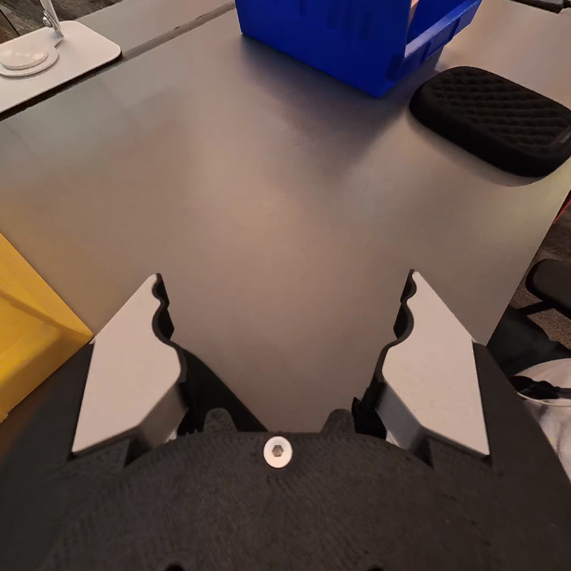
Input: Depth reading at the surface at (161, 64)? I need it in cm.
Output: 35.5 cm
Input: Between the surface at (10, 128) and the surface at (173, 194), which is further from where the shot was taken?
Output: the surface at (10, 128)
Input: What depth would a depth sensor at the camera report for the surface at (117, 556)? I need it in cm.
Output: 3.8 cm
